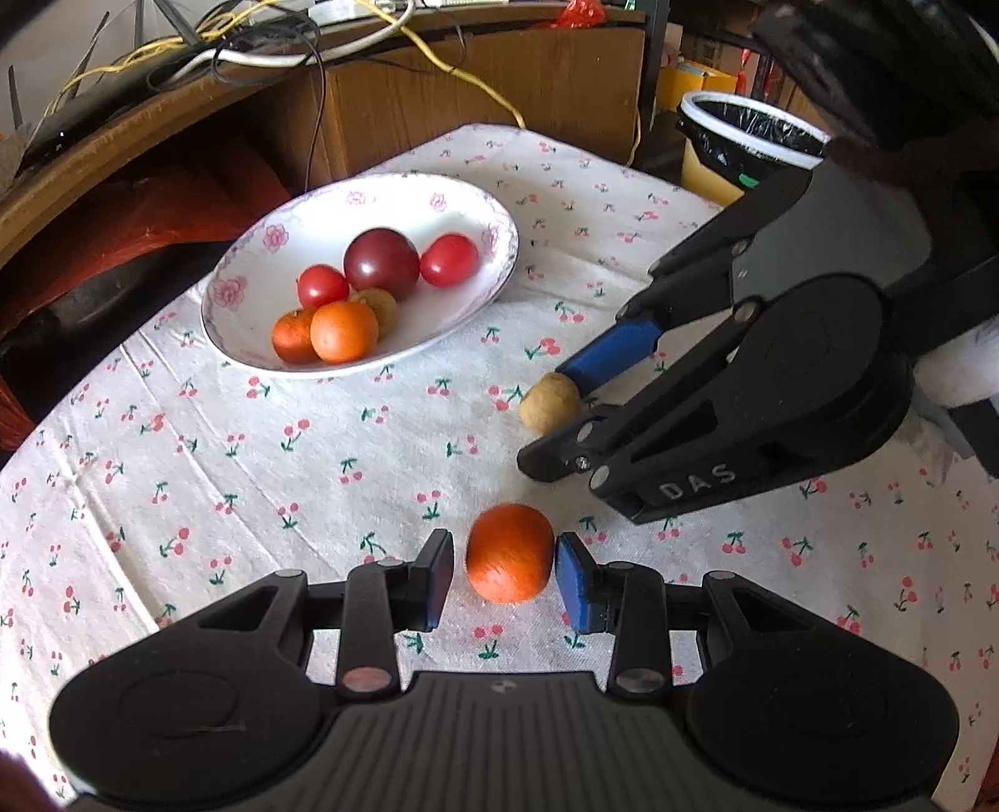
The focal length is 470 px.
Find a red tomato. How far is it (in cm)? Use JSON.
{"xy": [449, 260], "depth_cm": 22.3}
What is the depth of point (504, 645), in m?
0.150
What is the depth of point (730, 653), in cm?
6.1
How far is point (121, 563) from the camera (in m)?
0.154
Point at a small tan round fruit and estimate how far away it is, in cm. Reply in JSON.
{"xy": [553, 401], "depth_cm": 18.5}
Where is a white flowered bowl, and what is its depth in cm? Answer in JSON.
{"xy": [251, 286], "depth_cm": 23.9}
